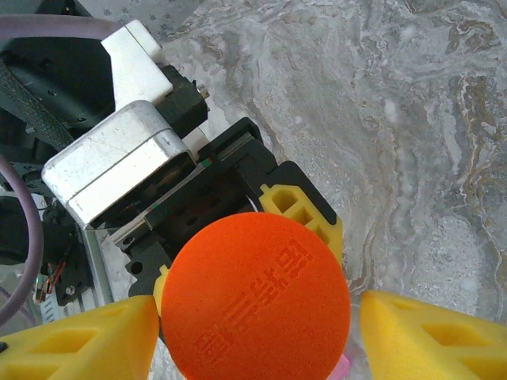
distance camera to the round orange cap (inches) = 3
